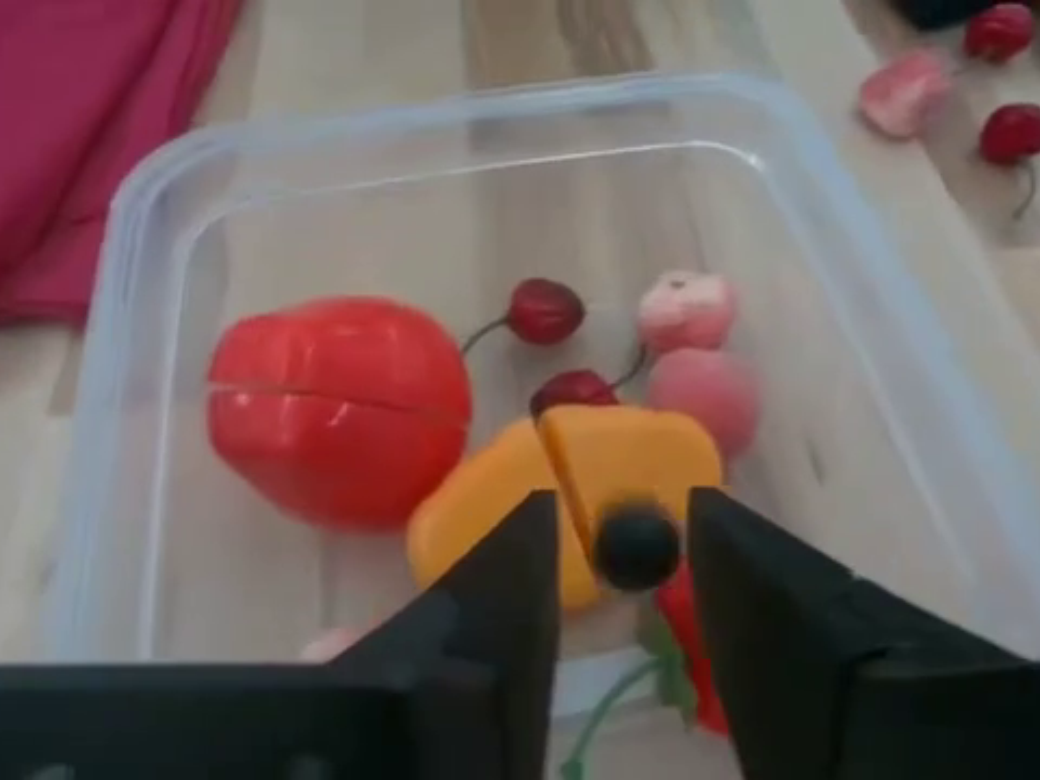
In Hebrew reading order, which of the red tomato near (341,399) or the tupperware would be read first? -> The tupperware
Would it be false to say the tupperware is to the left of the red tomato near (341,399) from the camera's view? -> Yes
In a depth image where larger numbers mean farther from the camera, which would have the larger value, the tupperware or the pink fruit near (700,382)? -> The tupperware
If this were one lens of a stereo pair, which would show the smaller disparity between left and right images: the pink fruit near (700,382) or the tupperware? -> The tupperware
